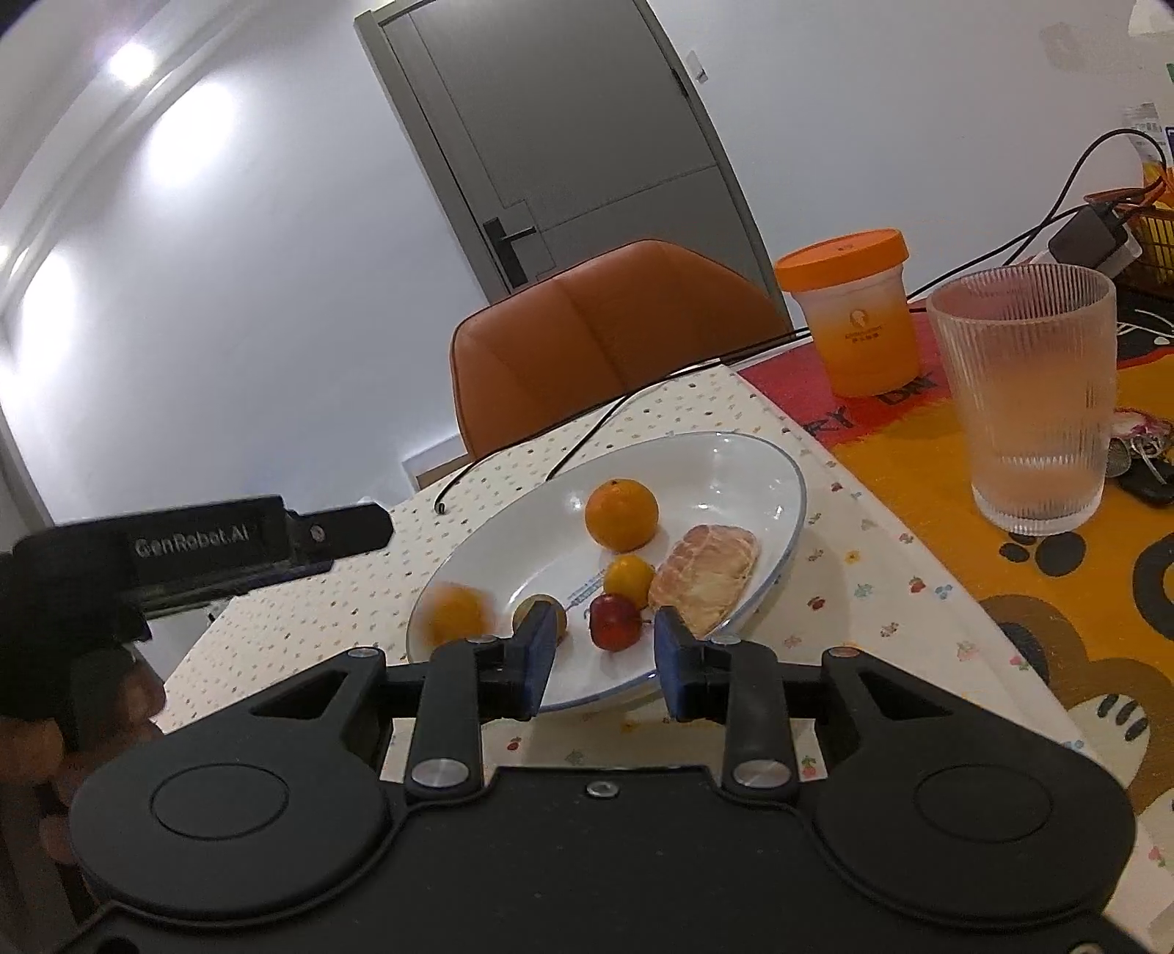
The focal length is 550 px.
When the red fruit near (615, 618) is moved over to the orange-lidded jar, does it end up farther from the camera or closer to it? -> Farther.
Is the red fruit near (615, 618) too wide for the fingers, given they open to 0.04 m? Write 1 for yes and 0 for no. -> 0
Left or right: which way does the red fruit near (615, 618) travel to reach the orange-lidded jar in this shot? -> Right.
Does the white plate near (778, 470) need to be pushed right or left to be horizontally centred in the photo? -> Left.
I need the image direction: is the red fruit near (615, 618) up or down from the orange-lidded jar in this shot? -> Down.
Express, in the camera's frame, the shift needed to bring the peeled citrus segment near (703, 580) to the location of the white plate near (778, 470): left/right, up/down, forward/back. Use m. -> 0.041 m right; 0.048 m up; 0.023 m forward.
